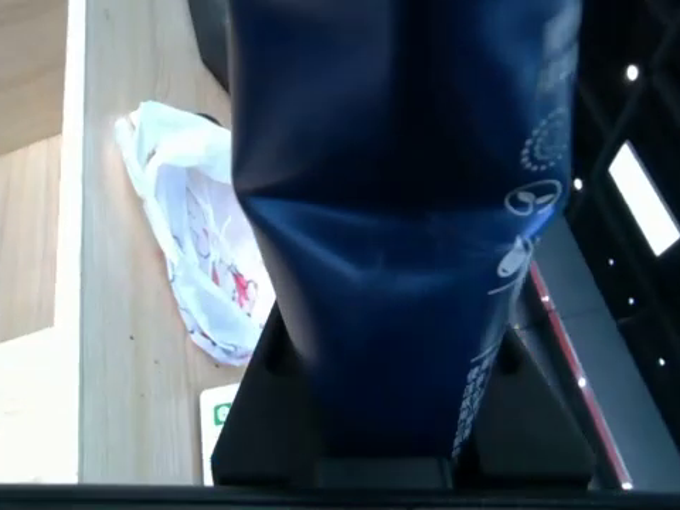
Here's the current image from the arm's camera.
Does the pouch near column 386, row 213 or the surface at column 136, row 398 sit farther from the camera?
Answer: The surface at column 136, row 398 is the farther one.
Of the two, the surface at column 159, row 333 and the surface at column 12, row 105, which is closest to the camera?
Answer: I'd say the surface at column 159, row 333.
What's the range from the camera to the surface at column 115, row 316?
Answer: It's 33.8 centimetres away.
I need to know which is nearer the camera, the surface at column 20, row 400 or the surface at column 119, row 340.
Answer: The surface at column 20, row 400 is closest.
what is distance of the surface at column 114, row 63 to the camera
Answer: Maybe 45.9 centimetres.
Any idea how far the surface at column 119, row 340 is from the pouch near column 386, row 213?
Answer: It's about 33.4 centimetres.
